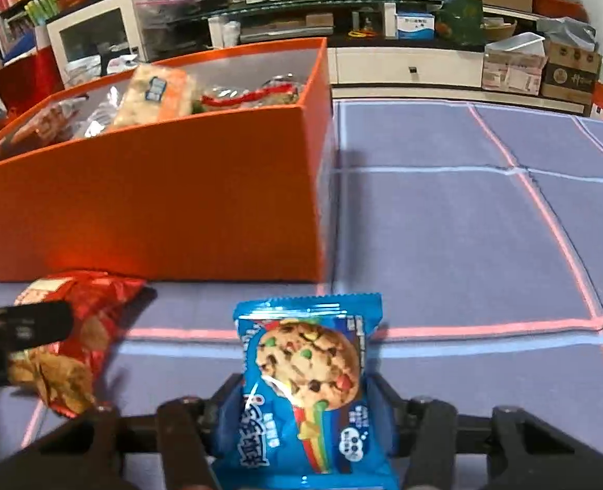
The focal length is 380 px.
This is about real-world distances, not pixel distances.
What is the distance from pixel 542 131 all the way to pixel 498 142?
0.272ft

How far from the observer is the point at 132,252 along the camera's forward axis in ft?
0.72

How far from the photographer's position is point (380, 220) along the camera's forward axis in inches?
10.20

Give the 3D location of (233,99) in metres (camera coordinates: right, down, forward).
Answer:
(-0.042, -0.091, 0.228)

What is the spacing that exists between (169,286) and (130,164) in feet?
0.28

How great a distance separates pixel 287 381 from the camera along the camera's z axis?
122 millimetres

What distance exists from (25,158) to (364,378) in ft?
0.69

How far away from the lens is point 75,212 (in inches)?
7.92

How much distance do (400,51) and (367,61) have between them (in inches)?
5.19

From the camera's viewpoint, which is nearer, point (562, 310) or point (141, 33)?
point (562, 310)

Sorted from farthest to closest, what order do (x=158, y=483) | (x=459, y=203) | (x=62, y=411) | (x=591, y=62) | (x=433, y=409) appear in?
(x=591, y=62) → (x=459, y=203) → (x=62, y=411) → (x=158, y=483) → (x=433, y=409)

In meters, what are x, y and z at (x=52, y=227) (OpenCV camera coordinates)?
(-0.159, -0.015, 0.212)

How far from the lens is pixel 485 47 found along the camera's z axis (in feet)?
4.10

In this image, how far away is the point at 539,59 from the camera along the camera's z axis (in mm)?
1216

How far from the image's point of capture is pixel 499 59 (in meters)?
1.26

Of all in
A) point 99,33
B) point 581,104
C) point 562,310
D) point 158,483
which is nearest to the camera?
point 158,483

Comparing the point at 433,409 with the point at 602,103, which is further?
the point at 602,103

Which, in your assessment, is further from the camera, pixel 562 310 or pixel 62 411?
pixel 562 310

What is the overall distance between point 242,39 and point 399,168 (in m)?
1.38

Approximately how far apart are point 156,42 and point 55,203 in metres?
1.70

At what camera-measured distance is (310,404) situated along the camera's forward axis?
116 millimetres

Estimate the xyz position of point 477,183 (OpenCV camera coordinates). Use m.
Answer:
(0.139, -0.051, 0.285)

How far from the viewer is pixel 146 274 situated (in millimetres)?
230
